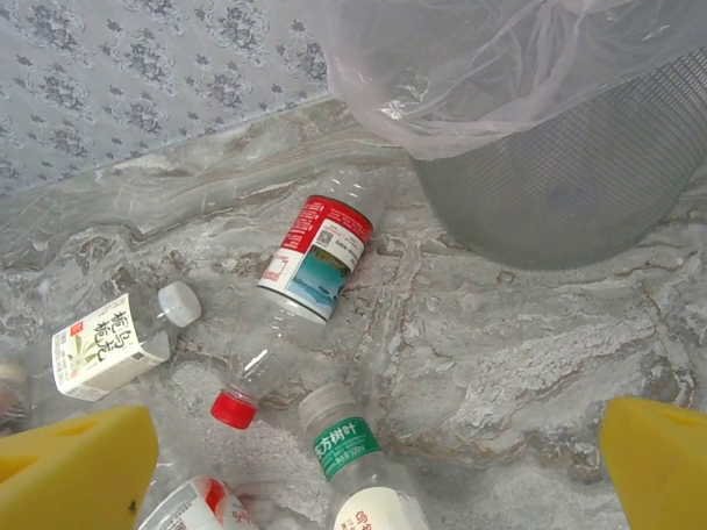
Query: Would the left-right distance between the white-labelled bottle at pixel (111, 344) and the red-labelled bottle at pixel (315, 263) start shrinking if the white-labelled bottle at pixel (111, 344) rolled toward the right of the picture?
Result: yes
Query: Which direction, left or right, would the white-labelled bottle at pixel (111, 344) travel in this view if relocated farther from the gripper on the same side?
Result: left
